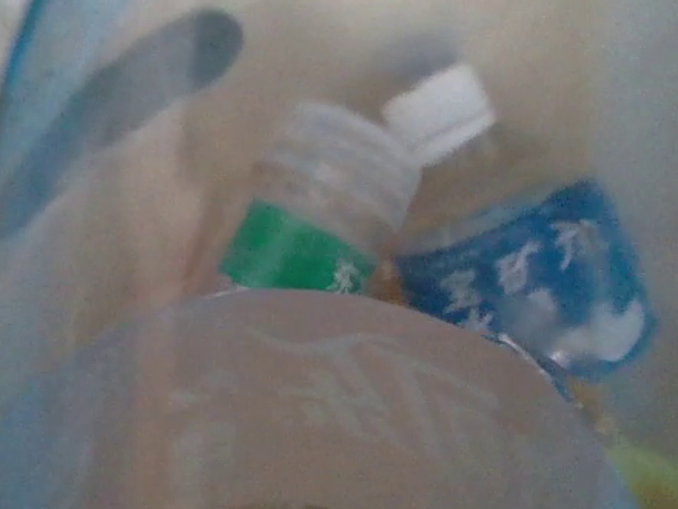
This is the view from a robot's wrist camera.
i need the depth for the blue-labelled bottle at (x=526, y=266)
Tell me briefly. Maybe 161mm.
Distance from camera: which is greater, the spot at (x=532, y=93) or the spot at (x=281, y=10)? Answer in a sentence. The farther one is the spot at (x=532, y=93).
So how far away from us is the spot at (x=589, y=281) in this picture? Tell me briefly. About 162mm from the camera.
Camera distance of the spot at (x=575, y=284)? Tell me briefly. About 161mm.
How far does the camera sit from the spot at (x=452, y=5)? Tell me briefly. 164mm.
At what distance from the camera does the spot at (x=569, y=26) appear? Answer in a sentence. That's 163mm.
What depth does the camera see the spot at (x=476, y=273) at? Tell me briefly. About 165mm from the camera.
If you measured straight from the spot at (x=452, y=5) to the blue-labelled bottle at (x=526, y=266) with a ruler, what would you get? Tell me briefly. Best guess: 73mm.
